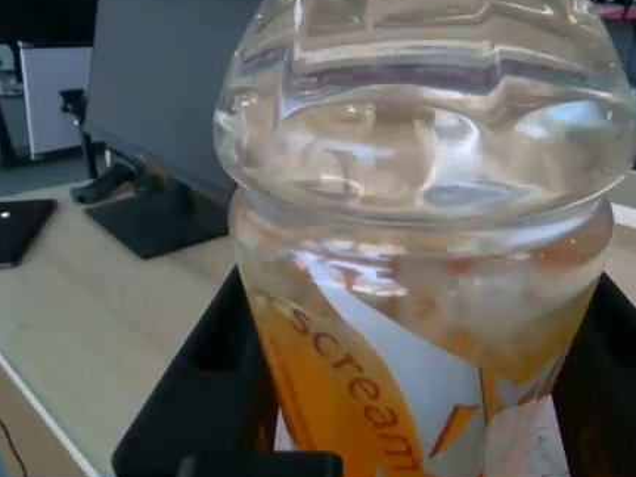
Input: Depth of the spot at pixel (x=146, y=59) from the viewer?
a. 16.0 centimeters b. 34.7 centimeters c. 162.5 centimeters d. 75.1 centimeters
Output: d
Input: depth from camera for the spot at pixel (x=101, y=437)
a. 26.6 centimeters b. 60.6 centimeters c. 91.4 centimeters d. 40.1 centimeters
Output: d
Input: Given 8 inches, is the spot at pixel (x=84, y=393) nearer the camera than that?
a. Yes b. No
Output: b
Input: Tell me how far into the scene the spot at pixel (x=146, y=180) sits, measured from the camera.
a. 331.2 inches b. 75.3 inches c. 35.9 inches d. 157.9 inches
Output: c
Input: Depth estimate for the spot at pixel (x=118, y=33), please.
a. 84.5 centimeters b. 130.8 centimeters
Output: a
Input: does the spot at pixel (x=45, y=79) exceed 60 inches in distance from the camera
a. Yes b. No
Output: b
